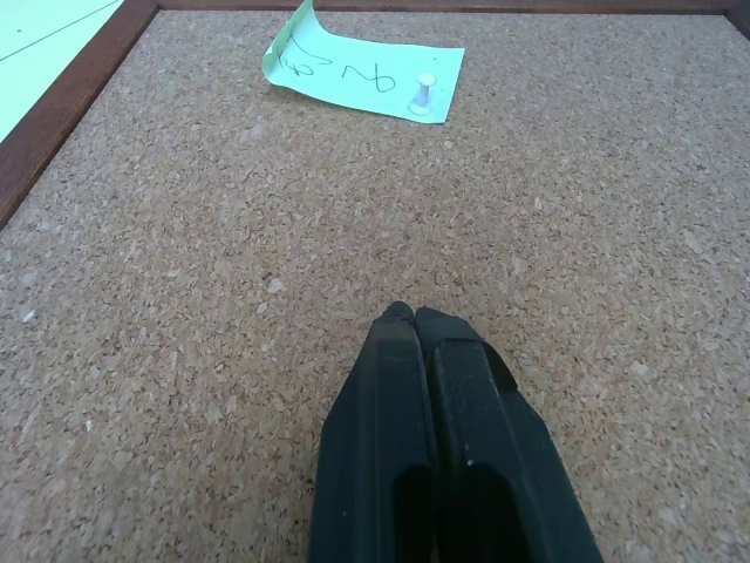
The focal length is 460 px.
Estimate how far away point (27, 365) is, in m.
0.102
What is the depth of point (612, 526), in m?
0.082
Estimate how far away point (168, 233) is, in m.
0.126
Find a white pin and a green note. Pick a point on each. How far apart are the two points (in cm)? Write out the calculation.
White pin: pixel (420, 104), depth: about 16.2 cm
Green note: pixel (342, 70), depth: about 17.7 cm
Difference in the image plane: about 3.4 cm
Depth difference = 17.7 - 16.2 = 1.5 cm
Straight-line distance = sqrt(difference in the image plane^2 + depth difference^2) = sqrt(3.4^2 + 1.5^2) = 3.7 cm
